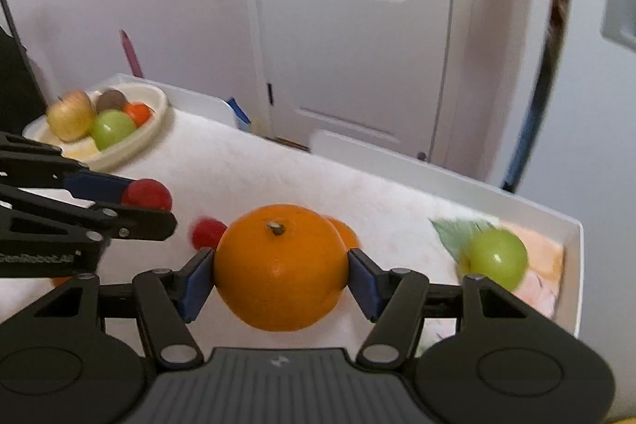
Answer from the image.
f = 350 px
Query: Which side border of the image, right or left, has less space between it and the red tomato at <139, 111>?
Result: left
Query: In the camera's image, would moving the large orange at <282, 258> straight to the left head it toward the green apple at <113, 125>?
Result: yes
Query: Consider two statements: the large orange at <282, 258> is to the right of the red tomato at <139, 111>, and the large orange at <282, 258> is to the left of the red tomato at <139, 111>. Which statement holds, the second claim or the first claim?
Result: the first claim
